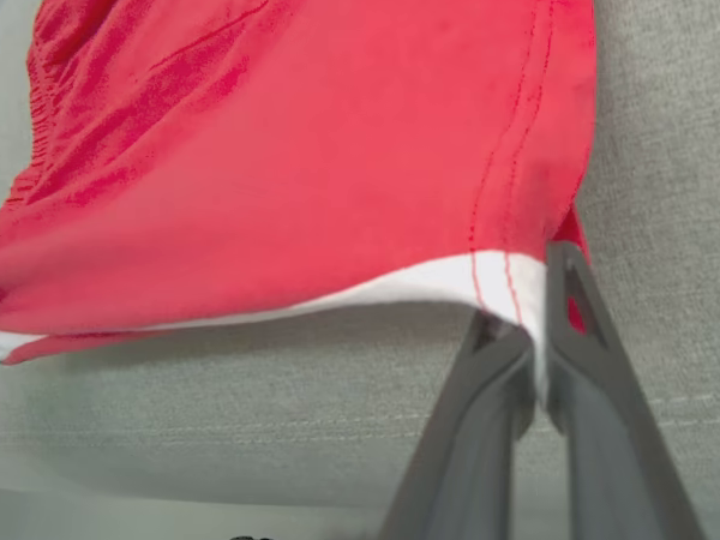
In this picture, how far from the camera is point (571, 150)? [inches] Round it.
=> Approximately 6 inches.
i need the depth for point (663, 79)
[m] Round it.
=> Approximately 0.14 metres.
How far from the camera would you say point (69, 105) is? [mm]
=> Approximately 333 millimetres.
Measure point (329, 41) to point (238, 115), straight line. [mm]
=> Approximately 45 millimetres.
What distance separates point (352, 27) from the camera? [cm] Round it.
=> Approximately 21 centimetres.
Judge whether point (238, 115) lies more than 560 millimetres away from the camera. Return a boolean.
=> False
